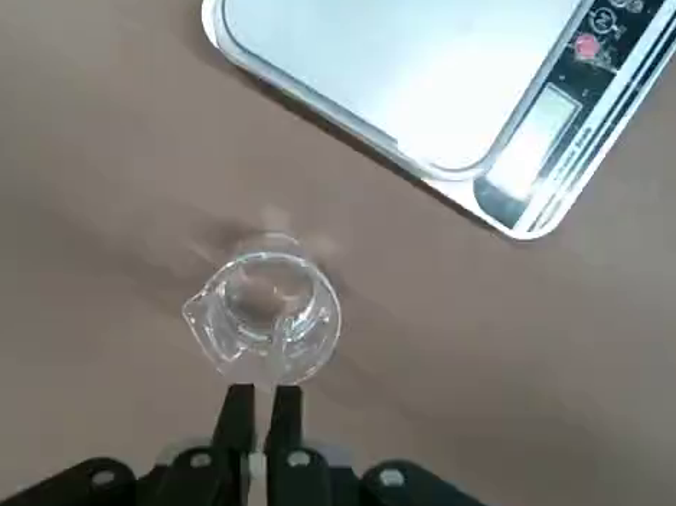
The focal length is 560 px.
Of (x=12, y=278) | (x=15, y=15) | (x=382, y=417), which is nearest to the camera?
(x=15, y=15)

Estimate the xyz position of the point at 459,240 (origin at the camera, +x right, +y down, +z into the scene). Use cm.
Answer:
(6.4, -0.7, 30.4)

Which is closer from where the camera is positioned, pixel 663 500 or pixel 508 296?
pixel 508 296

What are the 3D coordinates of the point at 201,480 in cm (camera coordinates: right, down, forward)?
(-2.5, 4.2, 10.2)

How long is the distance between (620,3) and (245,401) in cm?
25.7

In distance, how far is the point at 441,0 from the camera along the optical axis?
24.7 cm

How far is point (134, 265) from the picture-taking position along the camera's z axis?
0.287 meters

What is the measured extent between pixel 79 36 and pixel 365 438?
0.261m

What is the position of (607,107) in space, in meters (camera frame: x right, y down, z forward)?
(0.130, -0.071, 0.278)

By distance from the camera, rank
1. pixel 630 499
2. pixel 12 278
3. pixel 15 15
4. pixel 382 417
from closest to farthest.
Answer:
pixel 15 15, pixel 12 278, pixel 382 417, pixel 630 499

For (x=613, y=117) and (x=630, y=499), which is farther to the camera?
(x=630, y=499)

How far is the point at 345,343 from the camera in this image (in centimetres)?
30.7

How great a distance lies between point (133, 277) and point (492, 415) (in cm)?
21.3

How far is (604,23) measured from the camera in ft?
0.888

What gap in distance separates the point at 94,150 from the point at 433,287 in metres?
0.191

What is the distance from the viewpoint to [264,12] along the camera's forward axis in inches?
9.45

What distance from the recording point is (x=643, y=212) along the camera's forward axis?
31.2 cm

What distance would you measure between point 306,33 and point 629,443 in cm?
29.0

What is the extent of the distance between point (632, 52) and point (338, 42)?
144 mm

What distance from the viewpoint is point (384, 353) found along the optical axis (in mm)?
311

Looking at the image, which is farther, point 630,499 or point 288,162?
point 630,499

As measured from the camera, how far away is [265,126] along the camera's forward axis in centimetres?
28.2

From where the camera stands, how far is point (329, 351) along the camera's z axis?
0.257 m
